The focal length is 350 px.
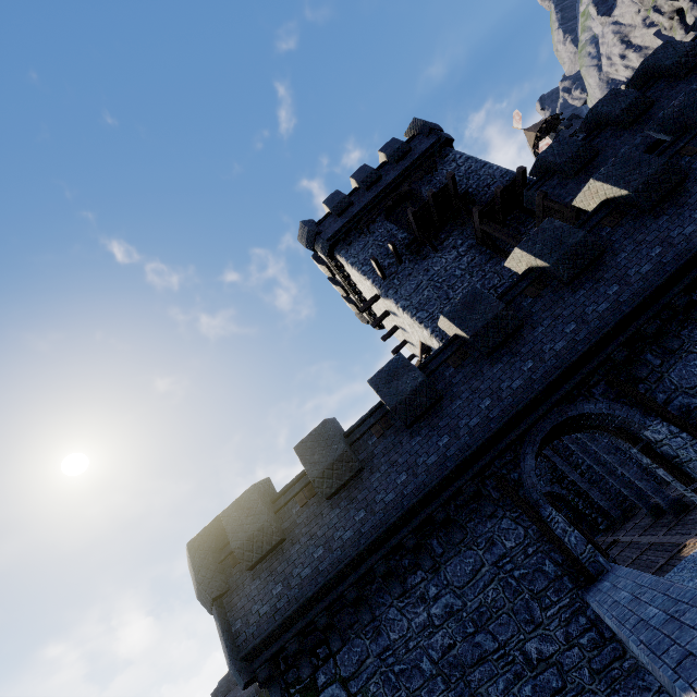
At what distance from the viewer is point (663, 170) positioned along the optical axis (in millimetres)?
9602

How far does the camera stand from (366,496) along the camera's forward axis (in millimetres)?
9508

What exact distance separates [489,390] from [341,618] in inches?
276

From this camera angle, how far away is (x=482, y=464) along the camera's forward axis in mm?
8734

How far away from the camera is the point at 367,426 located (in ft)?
33.8

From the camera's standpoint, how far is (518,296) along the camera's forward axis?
402 inches

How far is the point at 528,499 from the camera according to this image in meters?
8.37

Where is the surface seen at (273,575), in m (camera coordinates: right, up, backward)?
(-2.06, -6.26, -9.60)

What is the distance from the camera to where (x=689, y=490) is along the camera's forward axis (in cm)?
796

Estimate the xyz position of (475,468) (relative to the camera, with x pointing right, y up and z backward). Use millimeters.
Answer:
(3188, -3024, -8758)

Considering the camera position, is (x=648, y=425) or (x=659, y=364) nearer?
(x=648, y=425)

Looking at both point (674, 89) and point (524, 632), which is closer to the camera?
point (524, 632)

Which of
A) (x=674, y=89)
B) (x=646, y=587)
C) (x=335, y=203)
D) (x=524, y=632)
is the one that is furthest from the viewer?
(x=335, y=203)

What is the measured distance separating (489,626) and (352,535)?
3577 millimetres

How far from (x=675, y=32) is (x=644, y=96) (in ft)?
301

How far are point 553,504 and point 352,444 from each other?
5.38 meters

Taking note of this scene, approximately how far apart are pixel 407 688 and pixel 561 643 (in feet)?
11.4

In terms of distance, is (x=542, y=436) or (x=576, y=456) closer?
(x=542, y=436)

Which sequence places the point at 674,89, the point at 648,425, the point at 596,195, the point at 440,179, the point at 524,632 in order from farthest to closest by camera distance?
the point at 440,179
the point at 674,89
the point at 596,195
the point at 648,425
the point at 524,632

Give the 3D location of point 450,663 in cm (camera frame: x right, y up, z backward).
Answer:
(224, -692, -765)

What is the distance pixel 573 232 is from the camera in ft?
32.2

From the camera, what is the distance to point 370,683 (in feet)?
26.5

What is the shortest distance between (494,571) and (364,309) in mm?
14192
